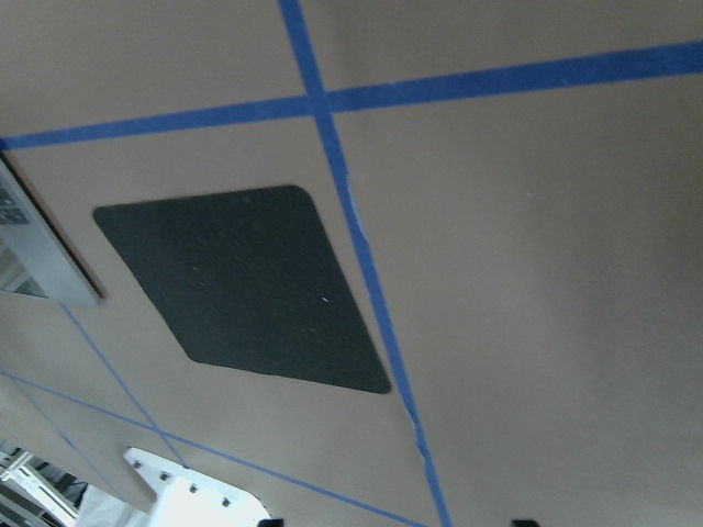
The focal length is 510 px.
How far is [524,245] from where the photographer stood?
221 millimetres

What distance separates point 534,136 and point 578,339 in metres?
0.10

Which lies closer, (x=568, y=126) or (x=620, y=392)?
(x=568, y=126)

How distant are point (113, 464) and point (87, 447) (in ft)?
0.20

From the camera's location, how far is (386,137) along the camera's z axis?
0.22m

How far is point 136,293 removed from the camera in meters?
0.43

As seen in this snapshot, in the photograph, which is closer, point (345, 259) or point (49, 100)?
point (345, 259)

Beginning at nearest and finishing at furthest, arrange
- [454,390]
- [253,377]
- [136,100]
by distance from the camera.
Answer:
[136,100]
[454,390]
[253,377]

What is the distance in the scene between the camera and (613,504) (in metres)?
0.31

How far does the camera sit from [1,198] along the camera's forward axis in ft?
1.37

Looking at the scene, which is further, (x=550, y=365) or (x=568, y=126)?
(x=550, y=365)

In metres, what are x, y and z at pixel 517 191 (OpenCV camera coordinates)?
(0.068, -0.029, 0.207)

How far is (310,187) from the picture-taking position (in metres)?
0.26

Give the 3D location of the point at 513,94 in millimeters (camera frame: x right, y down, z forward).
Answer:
(59, -61, 184)

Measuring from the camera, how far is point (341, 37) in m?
0.20

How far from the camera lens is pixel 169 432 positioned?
624 millimetres

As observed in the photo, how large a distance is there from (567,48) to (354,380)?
9.92 inches

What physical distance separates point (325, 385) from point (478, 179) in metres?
0.22

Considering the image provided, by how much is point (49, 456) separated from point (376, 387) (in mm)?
1146

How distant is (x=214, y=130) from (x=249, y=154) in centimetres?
2.3

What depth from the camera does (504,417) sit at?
0.991 ft

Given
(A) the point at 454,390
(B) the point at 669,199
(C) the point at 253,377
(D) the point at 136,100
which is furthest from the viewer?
(C) the point at 253,377

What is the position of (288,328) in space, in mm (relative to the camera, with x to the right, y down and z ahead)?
(-44, 47, 353)
